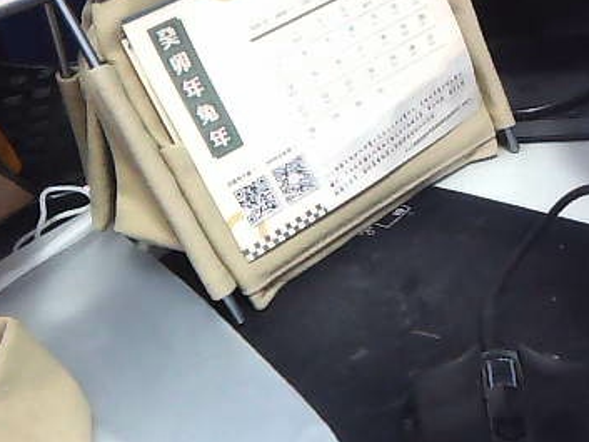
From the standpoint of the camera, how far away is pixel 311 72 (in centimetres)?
35.8

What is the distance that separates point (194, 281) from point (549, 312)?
0.535 ft

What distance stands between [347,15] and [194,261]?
5.47 inches

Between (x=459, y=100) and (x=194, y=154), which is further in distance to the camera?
(x=459, y=100)

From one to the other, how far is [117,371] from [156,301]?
4.4 cm

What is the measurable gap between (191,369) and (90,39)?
0.142 metres

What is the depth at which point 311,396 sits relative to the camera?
0.294 metres

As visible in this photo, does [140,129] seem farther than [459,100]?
No

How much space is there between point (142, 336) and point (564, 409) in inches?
7.39

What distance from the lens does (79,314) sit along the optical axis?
14.28 inches

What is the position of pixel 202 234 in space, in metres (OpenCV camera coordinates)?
(-0.040, 0.006, 0.330)

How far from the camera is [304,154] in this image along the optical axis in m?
0.356

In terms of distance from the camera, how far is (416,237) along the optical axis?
370mm

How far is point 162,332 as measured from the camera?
1.107 feet

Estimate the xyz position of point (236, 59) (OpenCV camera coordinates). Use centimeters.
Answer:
(-2.6, -7.1, 34.0)

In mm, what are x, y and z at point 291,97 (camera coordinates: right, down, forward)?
(-2, -57, 353)

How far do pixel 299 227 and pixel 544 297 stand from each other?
11.2 cm

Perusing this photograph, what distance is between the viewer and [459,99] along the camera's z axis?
0.401 meters

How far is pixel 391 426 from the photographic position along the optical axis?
0.898 feet

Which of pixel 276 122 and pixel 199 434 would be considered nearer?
pixel 199 434

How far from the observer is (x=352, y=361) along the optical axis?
30.6 centimetres
